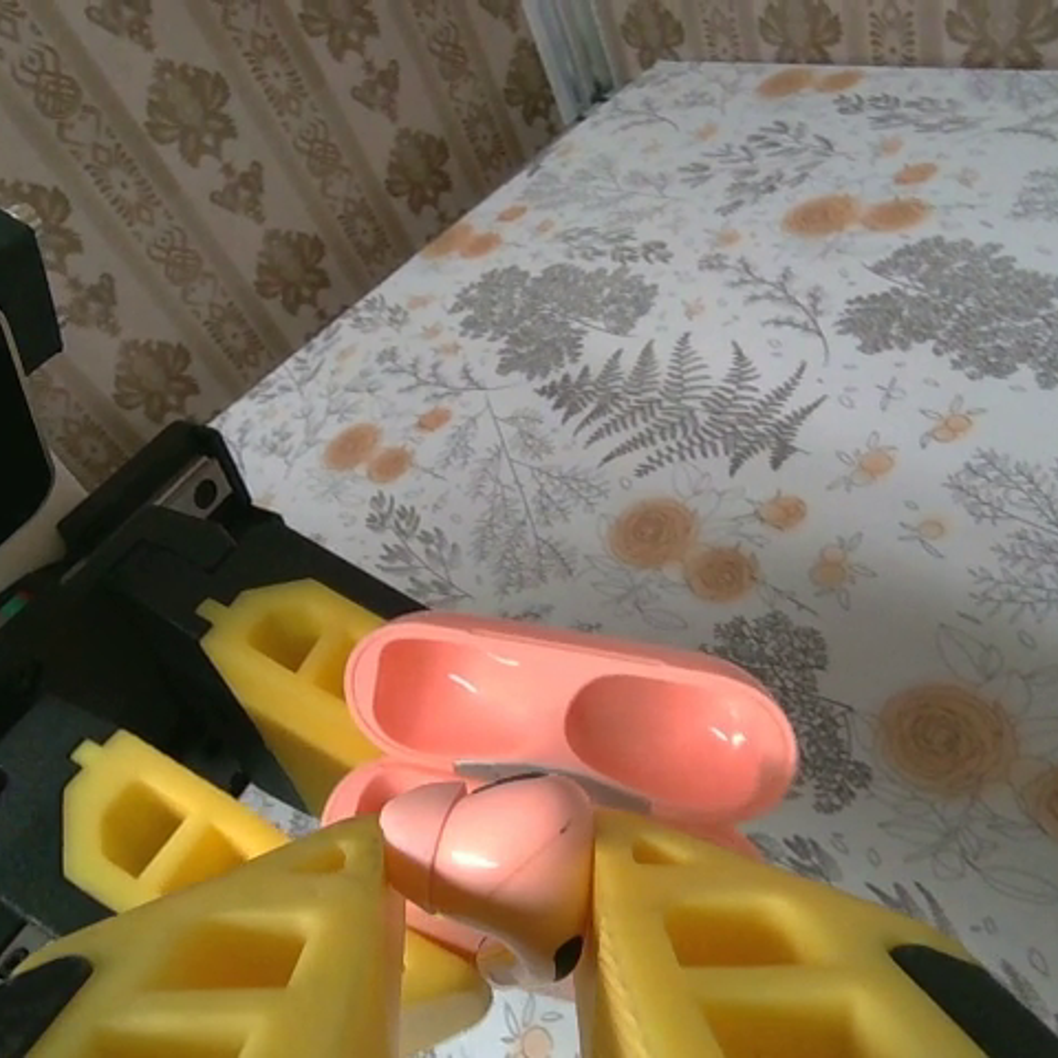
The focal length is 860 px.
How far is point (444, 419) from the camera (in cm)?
51.2
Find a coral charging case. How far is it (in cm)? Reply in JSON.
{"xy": [673, 737], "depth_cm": 11.1}
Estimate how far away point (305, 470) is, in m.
0.536
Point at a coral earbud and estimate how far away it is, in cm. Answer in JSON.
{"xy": [497, 858], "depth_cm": 7.6}
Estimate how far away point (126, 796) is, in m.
0.117
